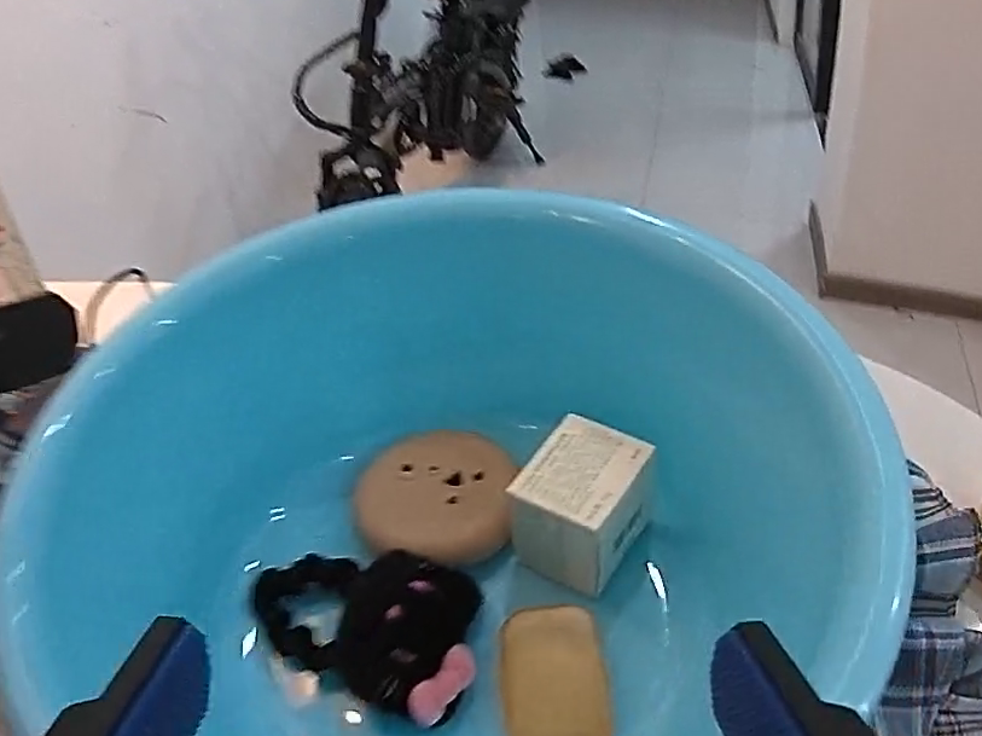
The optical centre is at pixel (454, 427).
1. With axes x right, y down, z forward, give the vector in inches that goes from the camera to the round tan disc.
(-0.3, 1.2, 13.3)
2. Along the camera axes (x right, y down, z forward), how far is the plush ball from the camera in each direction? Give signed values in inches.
(-1.1, 2.9, 10.7)
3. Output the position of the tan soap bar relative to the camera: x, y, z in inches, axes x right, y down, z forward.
(1.5, 3.8, 10.7)
